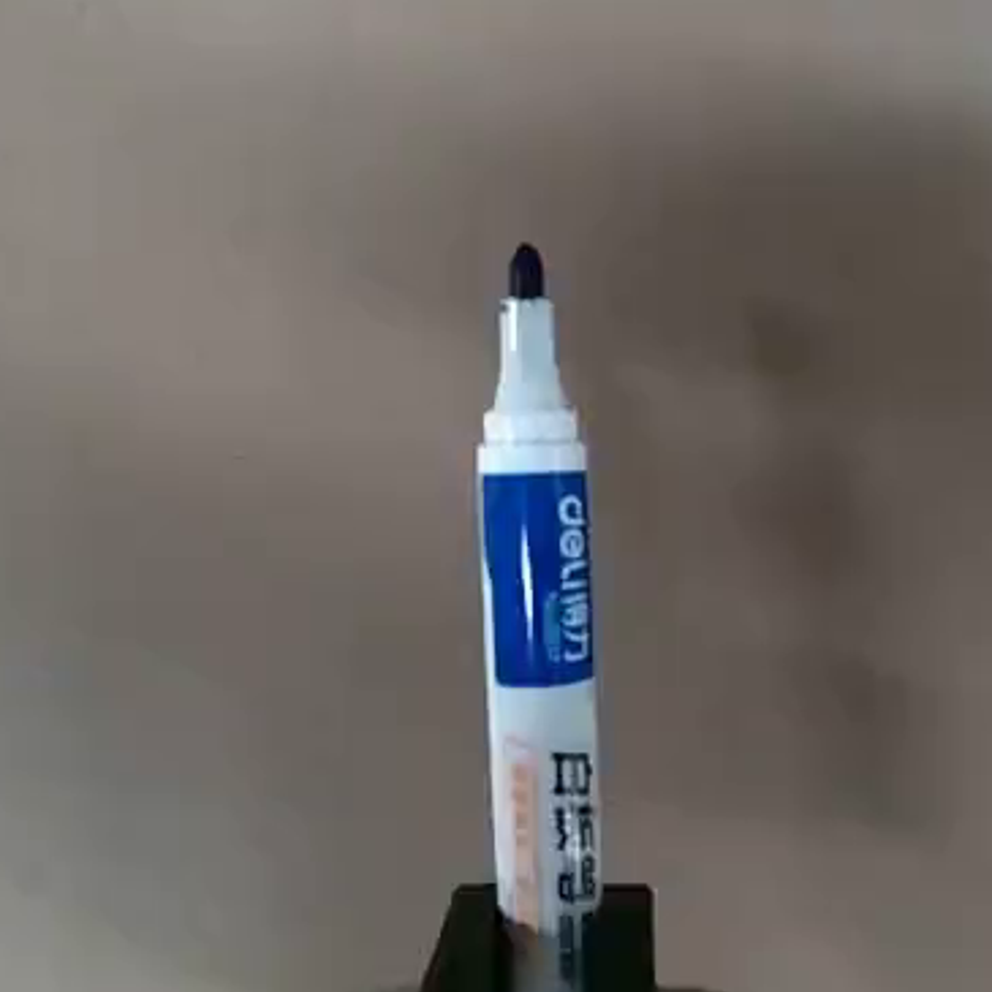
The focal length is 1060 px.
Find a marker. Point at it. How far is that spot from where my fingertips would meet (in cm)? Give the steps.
Where the fingertips would meet: at (560, 930), depth ≈ 15.6 cm
Marker: at (539, 626), depth ≈ 13.5 cm
Ahead = object depth - fingertip depth = 13.5 - 15.6 = -2.1 cm
Right of the fingertips ≈ -0.1 cm
Down from the fingertips ≈ -4.6 cm
Total distance = √(ahead² + right² + down²) = √((-2.1)² + (-0.1)² + (-4.6)²) = 5.1 cm
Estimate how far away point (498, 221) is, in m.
0.177
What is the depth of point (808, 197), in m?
0.159
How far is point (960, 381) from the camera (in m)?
0.160
